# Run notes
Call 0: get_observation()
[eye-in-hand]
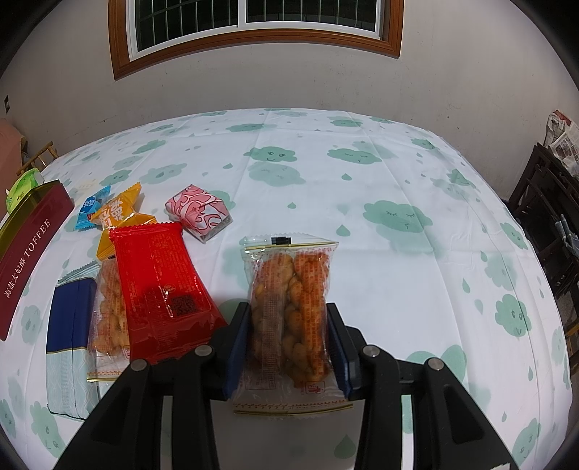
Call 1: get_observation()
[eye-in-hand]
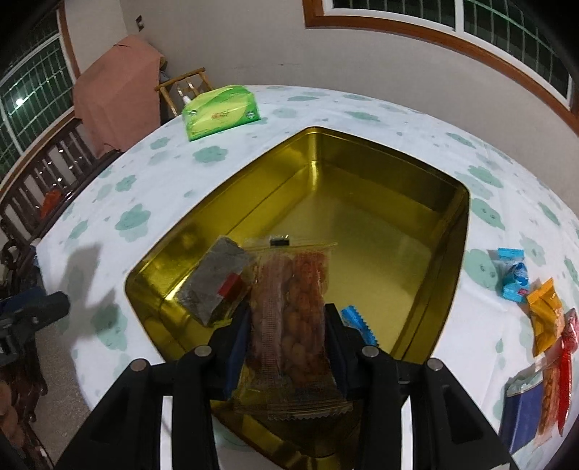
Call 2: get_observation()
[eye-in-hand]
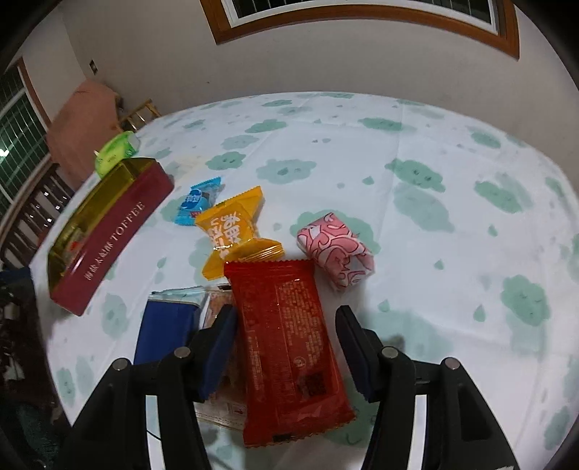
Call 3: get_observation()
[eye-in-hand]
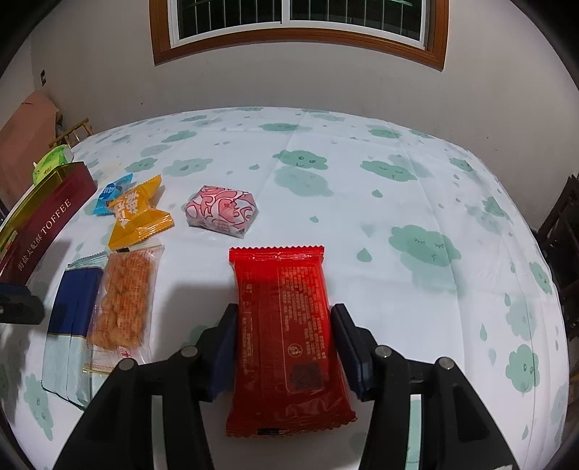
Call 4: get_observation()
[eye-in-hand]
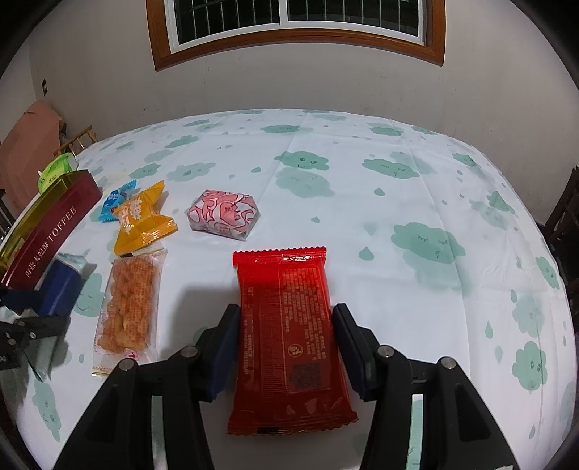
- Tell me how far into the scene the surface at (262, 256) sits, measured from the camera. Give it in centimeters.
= 14.0
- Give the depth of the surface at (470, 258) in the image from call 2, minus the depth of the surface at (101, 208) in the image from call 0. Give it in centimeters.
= -2.2
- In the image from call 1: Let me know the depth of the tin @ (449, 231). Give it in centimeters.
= 16.4
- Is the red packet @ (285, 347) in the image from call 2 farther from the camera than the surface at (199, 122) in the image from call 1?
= No
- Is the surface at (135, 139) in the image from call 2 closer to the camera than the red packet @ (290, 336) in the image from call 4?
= No
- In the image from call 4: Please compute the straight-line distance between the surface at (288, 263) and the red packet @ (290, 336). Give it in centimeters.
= 4.8
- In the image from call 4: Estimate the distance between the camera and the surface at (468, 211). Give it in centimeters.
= 18.3
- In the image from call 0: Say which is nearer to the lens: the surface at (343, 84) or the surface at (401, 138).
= surface at (401, 138)
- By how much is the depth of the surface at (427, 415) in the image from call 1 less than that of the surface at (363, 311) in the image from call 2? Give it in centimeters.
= 9.0
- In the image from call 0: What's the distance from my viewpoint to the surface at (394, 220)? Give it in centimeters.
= 18.3
